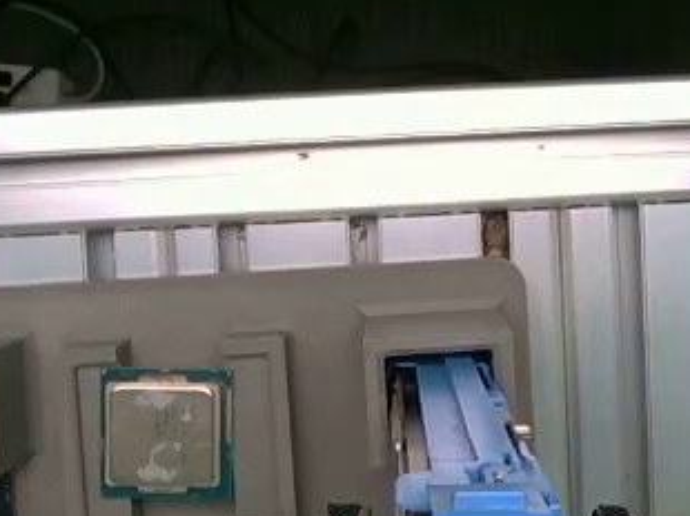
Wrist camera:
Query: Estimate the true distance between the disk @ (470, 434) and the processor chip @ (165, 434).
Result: 4.8in.
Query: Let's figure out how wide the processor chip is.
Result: 1.4in.
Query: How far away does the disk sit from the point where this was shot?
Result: 6.3in.
